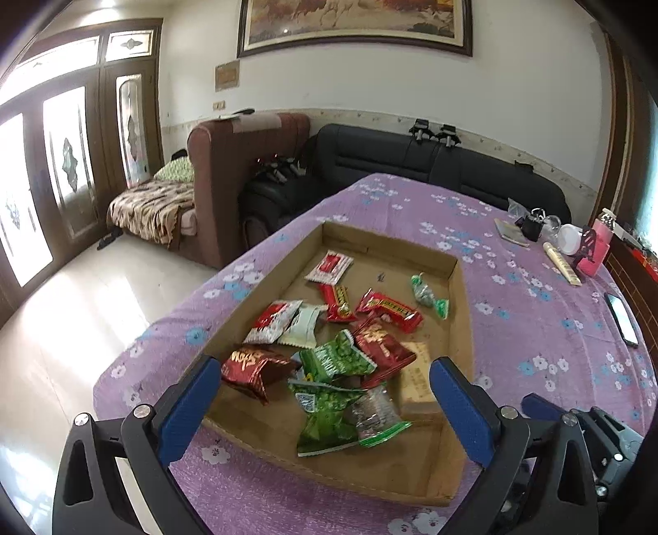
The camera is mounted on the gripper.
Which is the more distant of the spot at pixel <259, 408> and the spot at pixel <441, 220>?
The spot at pixel <441, 220>.
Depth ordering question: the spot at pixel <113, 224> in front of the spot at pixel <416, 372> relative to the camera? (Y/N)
N.
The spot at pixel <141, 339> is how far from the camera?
Approx. 8.4 inches.
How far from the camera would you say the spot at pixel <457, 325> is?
Approx. 9.6 inches.
